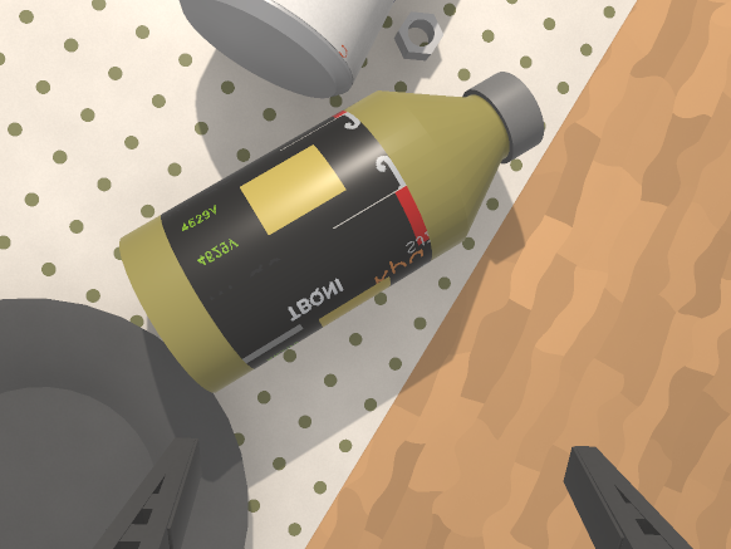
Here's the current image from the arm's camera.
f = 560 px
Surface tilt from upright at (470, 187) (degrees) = 47
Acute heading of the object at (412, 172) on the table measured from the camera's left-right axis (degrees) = 31
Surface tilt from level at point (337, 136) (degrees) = 46
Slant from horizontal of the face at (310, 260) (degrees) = 13
